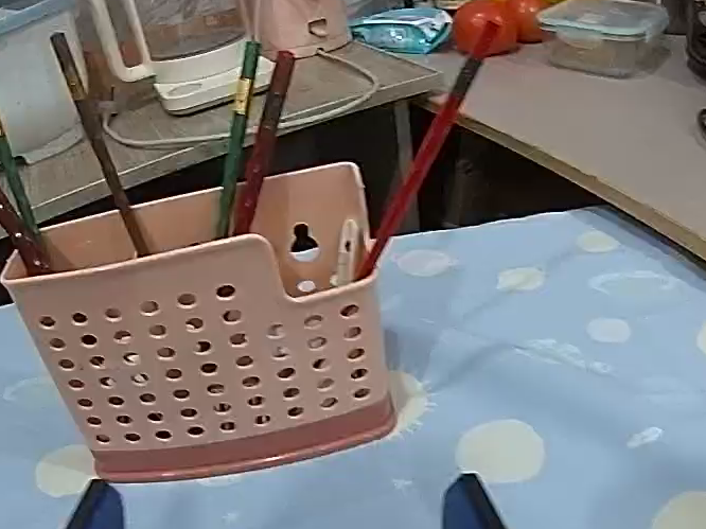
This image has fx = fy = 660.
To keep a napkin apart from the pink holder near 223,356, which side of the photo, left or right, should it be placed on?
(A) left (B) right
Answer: (B)
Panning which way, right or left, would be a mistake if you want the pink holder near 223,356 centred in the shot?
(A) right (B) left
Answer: (A)
